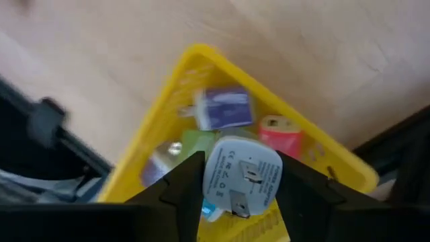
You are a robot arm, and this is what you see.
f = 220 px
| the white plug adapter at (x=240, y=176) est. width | 3.1 cm. |
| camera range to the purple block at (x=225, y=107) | 11.2 cm. |
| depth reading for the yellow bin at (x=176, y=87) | 11.0 cm. |
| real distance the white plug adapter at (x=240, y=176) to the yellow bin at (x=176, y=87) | 5.5 cm. |
